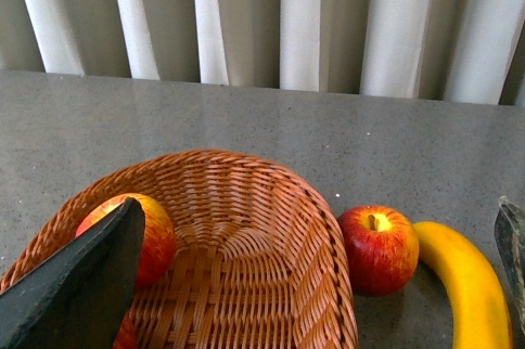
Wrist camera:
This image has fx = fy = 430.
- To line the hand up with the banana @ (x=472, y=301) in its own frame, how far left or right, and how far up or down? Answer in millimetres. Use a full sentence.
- To center the banana @ (x=472, y=301) on the tool axis, the gripper moves 139 millimetres right and 209 millimetres down.
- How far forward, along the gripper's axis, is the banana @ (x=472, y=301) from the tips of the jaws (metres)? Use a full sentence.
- Ignoring sideways offset, the banana @ (x=472, y=301) is ahead of the fingertips along the tool axis by 0.135 metres.
